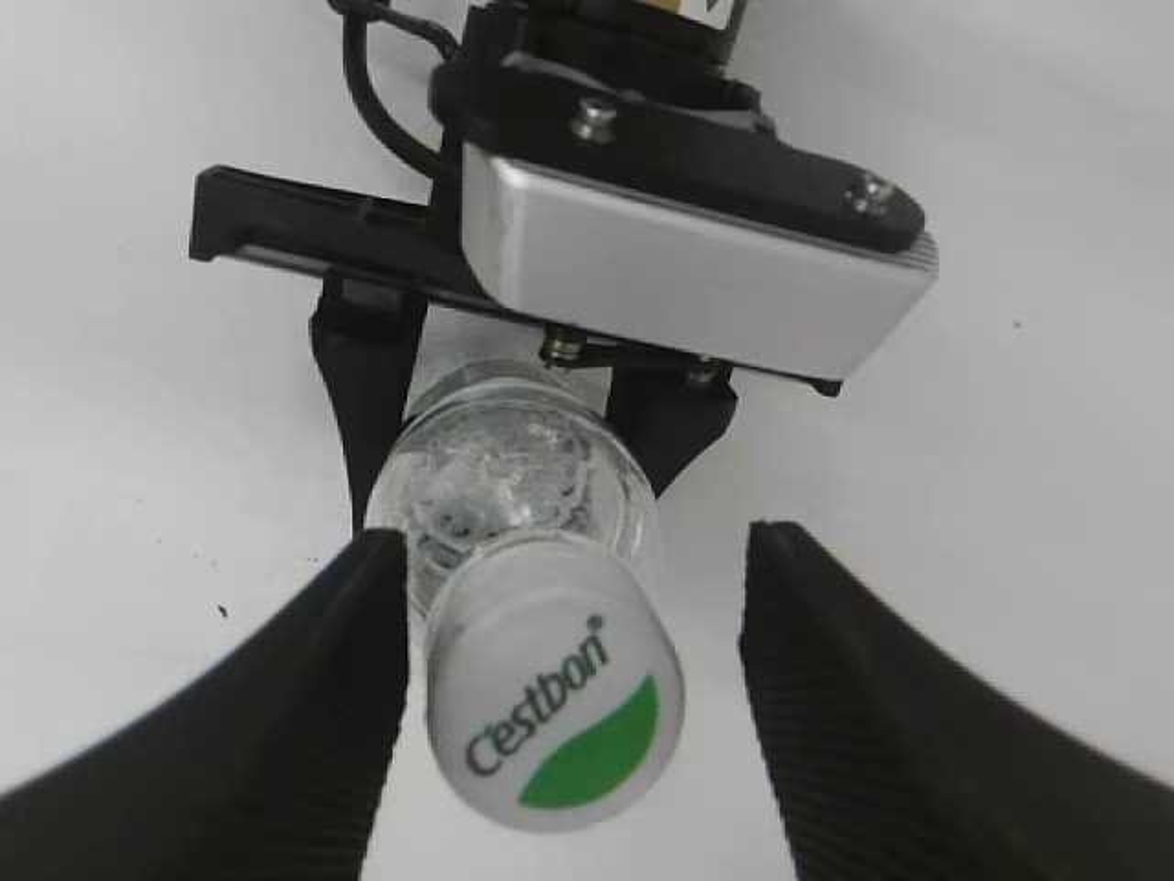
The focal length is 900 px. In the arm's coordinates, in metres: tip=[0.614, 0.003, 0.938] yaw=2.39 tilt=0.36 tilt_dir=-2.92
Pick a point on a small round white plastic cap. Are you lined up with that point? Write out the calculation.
Small round white plastic cap: at (556, 687)
Going straight down, the gripper lands at: (582, 596)
Offset right in the picture ≈ -0.006 m
Offset up in the picture ≈ -0.008 m
Picture right, in the arm's axes = (cos(yaw), sin(yaw)) = (cos(2.39), sin(2.39)) = (-0.731, 0.683)
Picture up, in the arm's axes = (-sin(yaw), cos(yaw)) = (-0.683, -0.731)
Move = offset right × picture right + offset up × picture up = -0.006 × (-0.731, 0.683) + (-0.008) × (-0.683, -0.731) = (0.010, 0.002) m
Target = tip + move = (0.614, 0.003) + (0.010, 0.002) = (0.624, 0.005) m
Distance to move = √(0.010² + 0.002²) = 0.010 m
Lined up (within 0.02 m)? 0.010 < 0.02, so yes
